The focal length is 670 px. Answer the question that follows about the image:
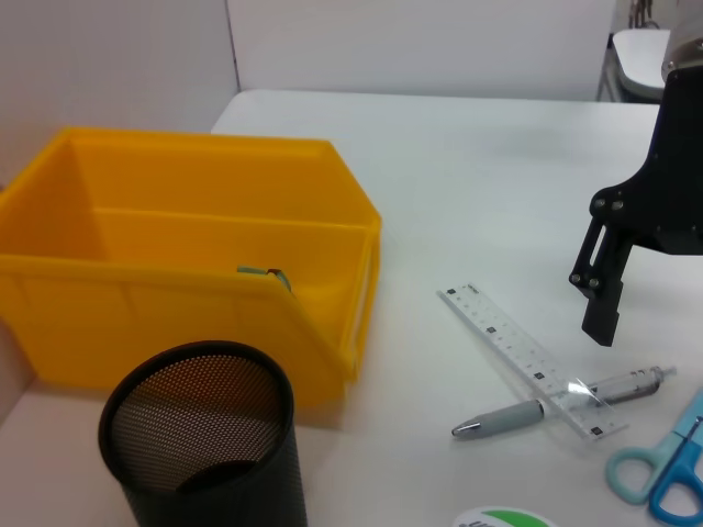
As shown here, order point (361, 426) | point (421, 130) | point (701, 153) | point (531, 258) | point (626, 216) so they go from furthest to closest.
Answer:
point (421, 130), point (531, 258), point (361, 426), point (626, 216), point (701, 153)

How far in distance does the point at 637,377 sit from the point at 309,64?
496mm

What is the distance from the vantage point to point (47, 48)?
0.430m

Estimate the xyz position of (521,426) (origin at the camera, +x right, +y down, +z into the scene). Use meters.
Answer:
(0.106, 0.096, 0.400)

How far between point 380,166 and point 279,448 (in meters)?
0.410

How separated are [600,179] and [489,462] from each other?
327 mm

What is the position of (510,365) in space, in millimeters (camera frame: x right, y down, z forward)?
(108, 64, 434)

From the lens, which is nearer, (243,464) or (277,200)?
(243,464)

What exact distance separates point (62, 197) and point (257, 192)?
0.127 meters

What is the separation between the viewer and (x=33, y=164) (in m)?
0.422

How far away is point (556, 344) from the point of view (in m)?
0.453

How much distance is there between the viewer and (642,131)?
668mm

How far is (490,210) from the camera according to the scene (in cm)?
57.7

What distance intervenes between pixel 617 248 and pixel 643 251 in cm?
19.0

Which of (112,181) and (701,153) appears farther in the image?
(112,181)

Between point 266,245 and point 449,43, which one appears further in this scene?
point 449,43

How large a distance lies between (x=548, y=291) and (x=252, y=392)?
10.23 inches

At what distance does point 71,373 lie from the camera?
0.425m

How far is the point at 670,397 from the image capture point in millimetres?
415

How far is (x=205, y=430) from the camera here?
1.144 feet

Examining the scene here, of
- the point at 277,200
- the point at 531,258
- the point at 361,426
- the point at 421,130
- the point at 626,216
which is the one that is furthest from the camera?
the point at 421,130

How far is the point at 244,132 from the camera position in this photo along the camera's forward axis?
2.302 feet

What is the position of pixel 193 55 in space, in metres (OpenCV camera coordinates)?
(-0.144, -0.204, 0.649)
